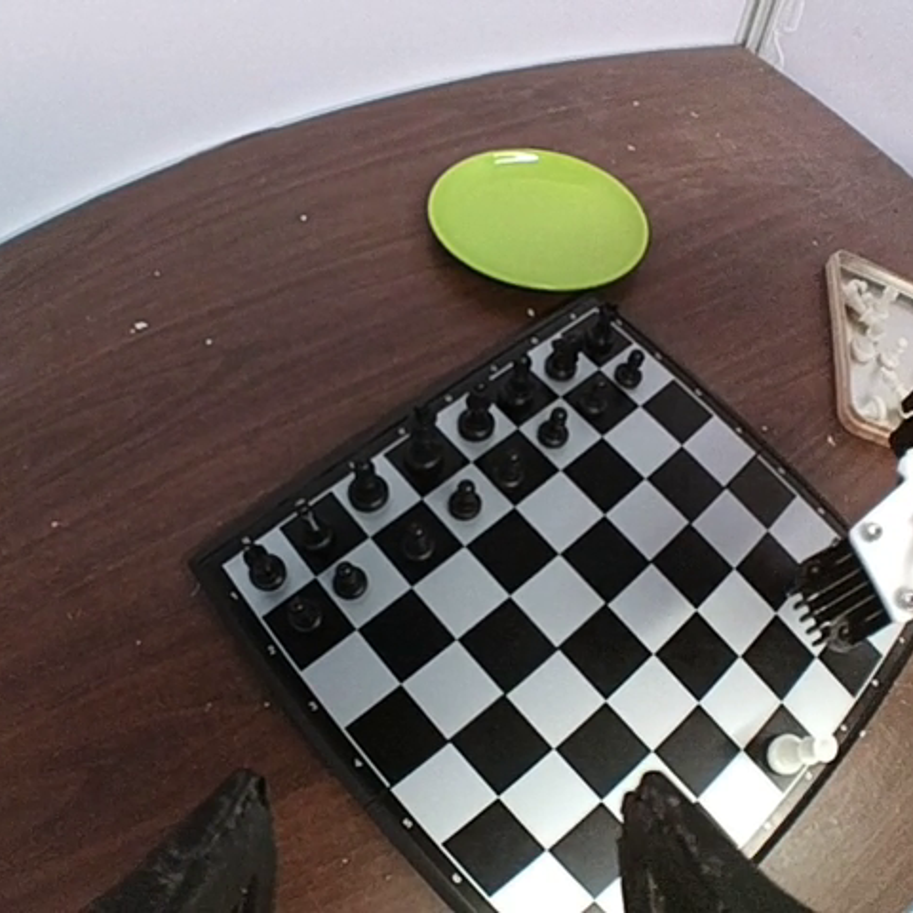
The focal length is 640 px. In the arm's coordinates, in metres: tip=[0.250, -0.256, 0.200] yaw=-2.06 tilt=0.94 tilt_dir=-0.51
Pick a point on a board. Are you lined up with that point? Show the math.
Board: pixel (600, 632)
Spot straight below the gripper: (434, 808)
Offset right in the image ≈ 0.075 m
Offset up in the image ≈ 0.077 m
Image right, in the arm's axes = (cos(yaw), sin(yaw)) = (cos(-2.06), sin(-2.06)) = (-0.470, -0.883)
Image up, in the arm's axes = (-sin(yaw), cos(yaw)) = (0.883, -0.470)
Move = offset right × image right + offset up × image up = 0.075 × (-0.470, -0.883) + 0.077 × (0.883, -0.470) = (0.033, -0.102) m
Goal = tip + move = (0.250, -0.256) + (0.033, -0.102) = (0.283, -0.358) m
Length of the move = √(0.033² + (-0.102)²) = 0.107 m
Lined up (within 0.02 m)? 0.107 ≥ 0.02, so no
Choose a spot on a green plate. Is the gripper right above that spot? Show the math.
Green plate: pixel (531, 217)
Spot straight below the gripper: (434, 808)
Offset right in the image ≈ 0.065 m
Offset up in the image ≈ 0.364 m
Image right, in the arm's axes = (cos(yaw), sin(yaw)) = (cos(-2.06), sin(-2.06)) = (-0.470, -0.883)
Image up, in the arm's axes = (-sin(yaw), cos(yaw)) = (0.883, -0.470)
Move = offset right × image right + offset up × image up = 0.065 × (-0.470, -0.883) + 0.364 × (0.883, -0.470) = (0.291, -0.228) m
Goal = tip + move = (0.250, -0.256) + (0.291, -0.228) = (0.541, -0.484) m
Length of the move = √(0.291² + (-0.228)²) = 0.370 m
Lined up (within 0.02 m)? 0.370 ≥ 0.02, so no
